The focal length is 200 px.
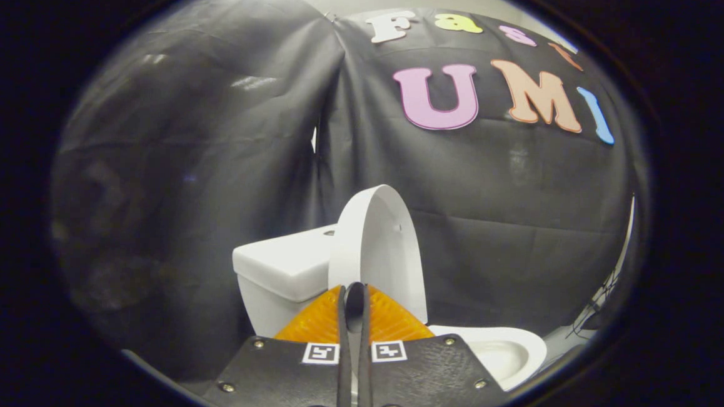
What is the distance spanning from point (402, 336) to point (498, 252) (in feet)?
2.115

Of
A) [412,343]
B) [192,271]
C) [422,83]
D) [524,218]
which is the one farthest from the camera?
[422,83]

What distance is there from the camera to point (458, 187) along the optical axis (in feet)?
2.064

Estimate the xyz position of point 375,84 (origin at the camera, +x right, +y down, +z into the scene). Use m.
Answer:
(0.064, -0.605, 0.766)

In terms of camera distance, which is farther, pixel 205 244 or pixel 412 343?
pixel 205 244

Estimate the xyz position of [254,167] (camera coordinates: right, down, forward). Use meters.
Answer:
(-0.260, -0.103, 0.442)

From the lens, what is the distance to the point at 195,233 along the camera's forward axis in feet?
1.125

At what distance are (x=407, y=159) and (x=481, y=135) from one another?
0.295m

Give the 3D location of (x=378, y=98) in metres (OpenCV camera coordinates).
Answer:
(0.073, -0.507, 0.757)

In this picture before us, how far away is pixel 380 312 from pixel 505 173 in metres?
0.675

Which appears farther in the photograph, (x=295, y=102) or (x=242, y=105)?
(x=295, y=102)

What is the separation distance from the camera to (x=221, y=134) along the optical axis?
0.384m

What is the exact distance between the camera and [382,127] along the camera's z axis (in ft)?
2.467

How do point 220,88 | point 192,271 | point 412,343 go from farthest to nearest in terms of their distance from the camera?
point 220,88 → point 192,271 → point 412,343

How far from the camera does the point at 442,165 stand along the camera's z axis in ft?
2.161

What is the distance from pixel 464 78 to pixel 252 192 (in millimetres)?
858

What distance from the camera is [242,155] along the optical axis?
423mm

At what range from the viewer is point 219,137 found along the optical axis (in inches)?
14.96

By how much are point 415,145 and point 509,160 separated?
0.348 m

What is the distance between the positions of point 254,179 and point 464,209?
62.4 centimetres

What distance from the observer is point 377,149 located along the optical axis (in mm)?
750

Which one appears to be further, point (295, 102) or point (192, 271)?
point (295, 102)

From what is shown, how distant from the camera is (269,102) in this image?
476 mm
